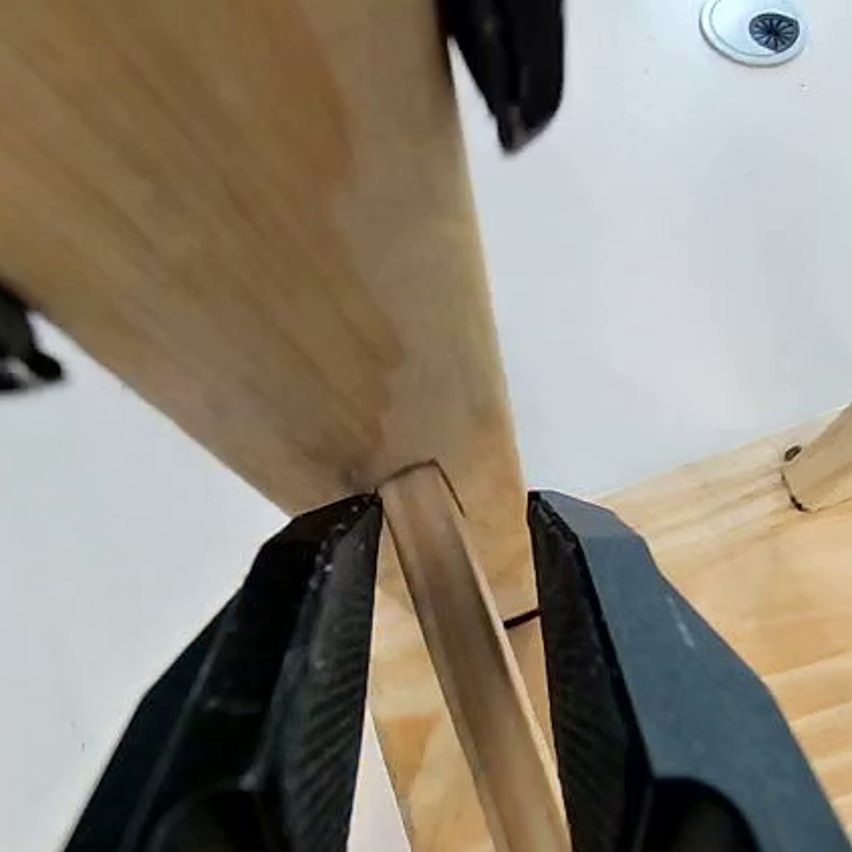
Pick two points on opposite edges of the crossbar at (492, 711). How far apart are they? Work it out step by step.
True size ≈ 1.3 cm
Opposite edges: (454, 724), (528, 699)
Apparent size = √((528 − 454)² + (724 − 699)²) = 78 px
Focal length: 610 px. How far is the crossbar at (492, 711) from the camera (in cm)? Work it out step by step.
Distance from the camera = focal length × true size ÷ apparent size = 610 × 1.3 ÷ 78 = 10.2 cm
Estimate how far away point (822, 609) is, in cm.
21.8
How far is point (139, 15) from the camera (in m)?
0.047
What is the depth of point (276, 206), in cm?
5.8
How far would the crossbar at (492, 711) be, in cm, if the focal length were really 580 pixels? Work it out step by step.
Distance from the camera = focal length × true size ÷ apparent size = 580 × 1.3 ÷ 78 = 9.7 cm
